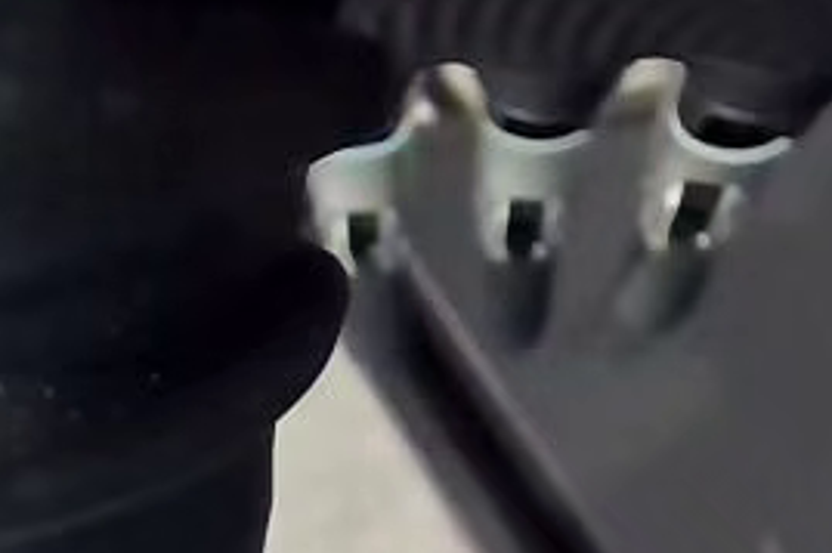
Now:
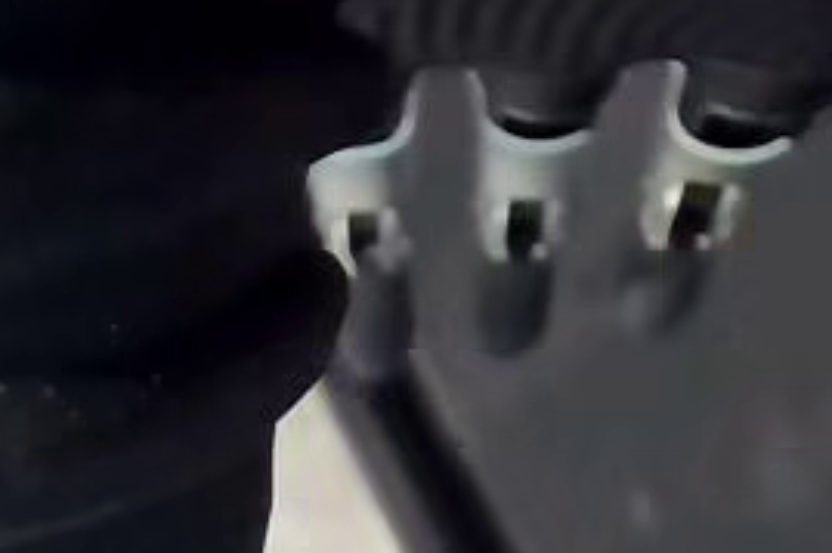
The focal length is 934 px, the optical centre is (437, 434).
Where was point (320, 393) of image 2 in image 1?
[414, 452]
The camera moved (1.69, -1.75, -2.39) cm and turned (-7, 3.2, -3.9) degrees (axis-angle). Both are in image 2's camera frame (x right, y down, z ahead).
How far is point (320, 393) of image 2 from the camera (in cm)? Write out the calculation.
Match in image 1: (414, 452)
Lens distortion: small
Without the rotation = (414, 452) rotated by (7, -3.2, 3.9) degrees = (364, 334)
Disparity in y = 334 - 393 = -59 px
Pixels from centre = 334 - 434 = -100 px
Depth = (focal length * move down - pixels from centre * move ahead) / disparity = (934 * (-1.75) - (-100) * (-2.39)) / (-59) = (-1634.5 - 239) / (-59) = -1873.5 / (-59) = 31.8 cm
